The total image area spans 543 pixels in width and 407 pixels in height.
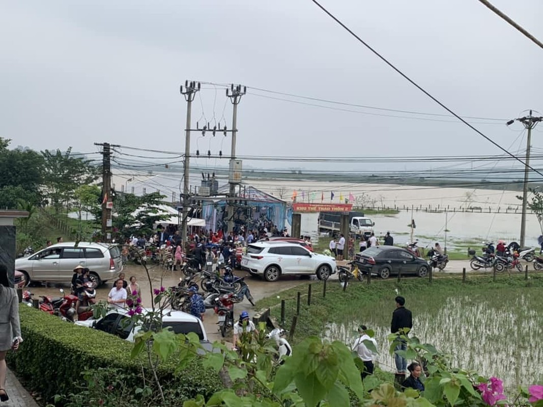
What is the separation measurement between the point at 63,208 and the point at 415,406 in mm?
45631

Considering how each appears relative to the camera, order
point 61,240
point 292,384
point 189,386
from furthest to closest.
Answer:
point 61,240 > point 189,386 > point 292,384

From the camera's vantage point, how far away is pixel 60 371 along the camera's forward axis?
6.66m

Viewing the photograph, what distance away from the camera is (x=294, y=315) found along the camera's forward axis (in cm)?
1354

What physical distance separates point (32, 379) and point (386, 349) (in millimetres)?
7674

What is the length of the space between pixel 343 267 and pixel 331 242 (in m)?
7.44

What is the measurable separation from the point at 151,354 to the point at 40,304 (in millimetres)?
7108

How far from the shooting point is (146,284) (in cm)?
1848

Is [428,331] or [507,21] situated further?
[428,331]

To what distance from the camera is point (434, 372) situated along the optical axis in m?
3.50

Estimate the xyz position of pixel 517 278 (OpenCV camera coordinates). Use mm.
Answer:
(9936, 3034, 22422)

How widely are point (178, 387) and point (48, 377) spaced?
232 centimetres

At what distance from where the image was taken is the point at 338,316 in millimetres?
15836

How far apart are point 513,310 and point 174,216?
47.9 ft

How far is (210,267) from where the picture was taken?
1962 centimetres

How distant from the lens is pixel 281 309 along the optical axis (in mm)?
14055

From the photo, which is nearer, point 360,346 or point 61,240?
point 360,346

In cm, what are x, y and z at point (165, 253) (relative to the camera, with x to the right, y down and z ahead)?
(-400, 187, 2088)

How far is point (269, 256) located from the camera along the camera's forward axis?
63.7 ft

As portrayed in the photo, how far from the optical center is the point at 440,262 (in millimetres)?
23266

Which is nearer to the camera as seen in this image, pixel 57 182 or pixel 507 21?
pixel 507 21

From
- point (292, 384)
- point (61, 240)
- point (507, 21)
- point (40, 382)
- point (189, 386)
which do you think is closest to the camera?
point (292, 384)

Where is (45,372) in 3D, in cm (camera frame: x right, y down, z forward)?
(-284, 213, 698)
